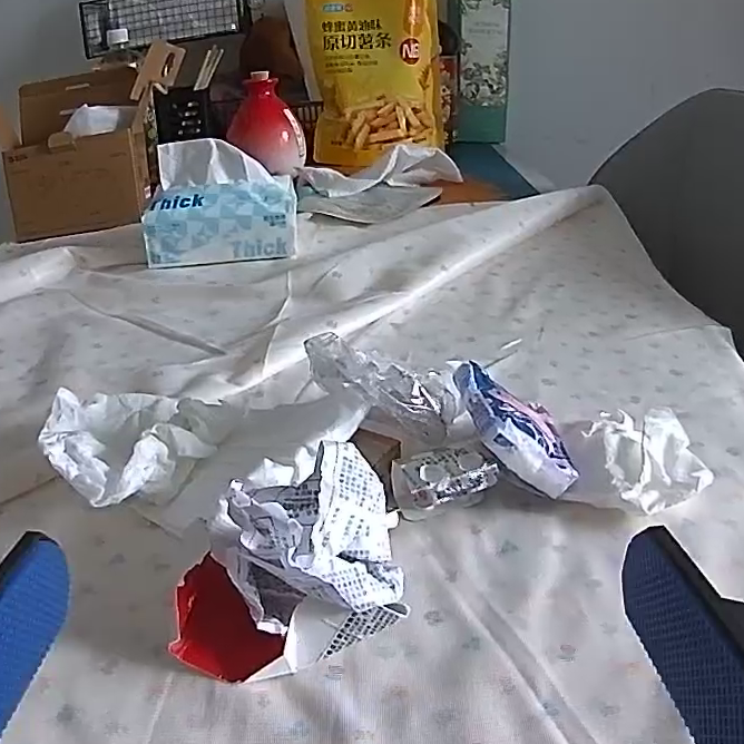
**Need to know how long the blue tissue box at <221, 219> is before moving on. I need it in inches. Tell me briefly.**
It comes to about 5.5 inches.

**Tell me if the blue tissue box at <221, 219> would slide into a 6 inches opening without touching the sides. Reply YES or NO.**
YES

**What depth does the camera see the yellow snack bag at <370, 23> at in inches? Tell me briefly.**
The depth is 35.0 inches.

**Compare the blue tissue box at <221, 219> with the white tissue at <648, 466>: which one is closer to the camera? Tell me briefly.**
The white tissue, it seems.

